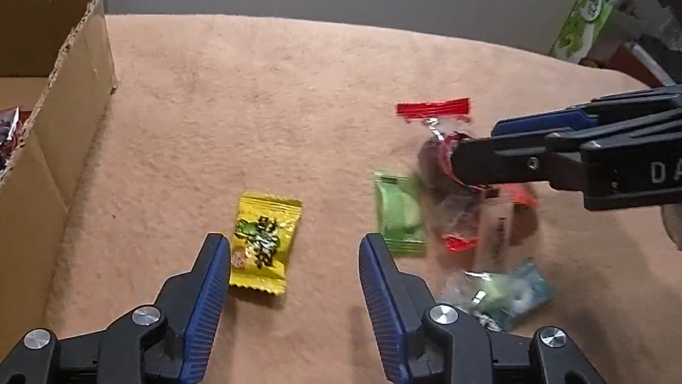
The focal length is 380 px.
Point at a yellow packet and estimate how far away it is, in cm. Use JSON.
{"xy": [266, 219], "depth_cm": 16.0}
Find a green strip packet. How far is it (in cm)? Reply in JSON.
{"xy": [399, 213], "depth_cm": 17.2}
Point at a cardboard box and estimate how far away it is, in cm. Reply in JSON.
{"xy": [37, 49], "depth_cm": 19.0}
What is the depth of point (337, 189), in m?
0.182
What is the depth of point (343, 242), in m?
0.163
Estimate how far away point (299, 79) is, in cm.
23.3
